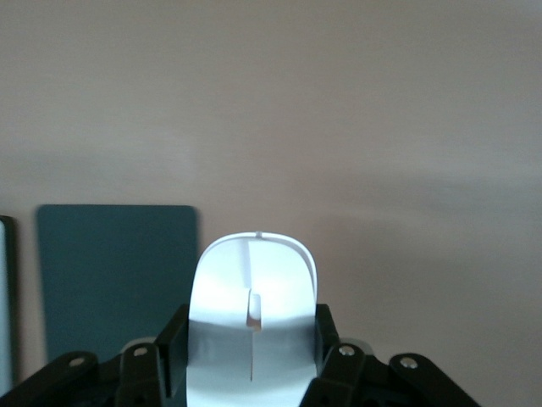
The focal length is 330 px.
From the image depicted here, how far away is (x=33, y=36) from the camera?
0.296 meters

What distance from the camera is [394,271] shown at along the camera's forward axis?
302 mm

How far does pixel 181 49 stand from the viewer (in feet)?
0.954

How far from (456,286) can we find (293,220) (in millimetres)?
162

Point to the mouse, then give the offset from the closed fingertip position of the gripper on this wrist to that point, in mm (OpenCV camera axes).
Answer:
(253, 326), offset (2, -13, -29)

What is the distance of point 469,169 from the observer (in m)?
0.289

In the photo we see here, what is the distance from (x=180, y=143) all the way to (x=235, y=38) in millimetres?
104

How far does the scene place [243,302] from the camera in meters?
0.135

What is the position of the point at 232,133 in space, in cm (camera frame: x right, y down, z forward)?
(-3.7, -6.6, 29.6)

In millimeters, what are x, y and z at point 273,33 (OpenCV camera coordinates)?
(0, -152, 285)

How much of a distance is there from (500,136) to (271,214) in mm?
212

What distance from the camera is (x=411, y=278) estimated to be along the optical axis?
0.989ft

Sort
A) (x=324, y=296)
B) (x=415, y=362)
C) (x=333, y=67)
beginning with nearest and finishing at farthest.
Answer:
(x=415, y=362) < (x=333, y=67) < (x=324, y=296)

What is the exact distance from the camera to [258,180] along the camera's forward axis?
0.299 m

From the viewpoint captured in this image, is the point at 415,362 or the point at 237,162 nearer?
the point at 415,362

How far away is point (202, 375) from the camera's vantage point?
0.137 m

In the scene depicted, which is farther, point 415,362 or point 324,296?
point 324,296

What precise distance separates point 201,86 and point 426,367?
272 mm
